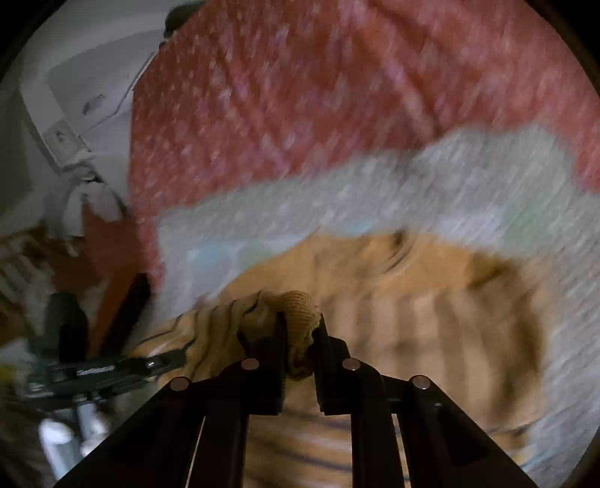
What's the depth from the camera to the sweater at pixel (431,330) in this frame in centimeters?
Approx. 17.2 centimetres.
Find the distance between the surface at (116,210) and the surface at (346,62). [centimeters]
Approx. 164.6 centimetres.
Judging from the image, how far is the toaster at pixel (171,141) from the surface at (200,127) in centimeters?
Not in the image.
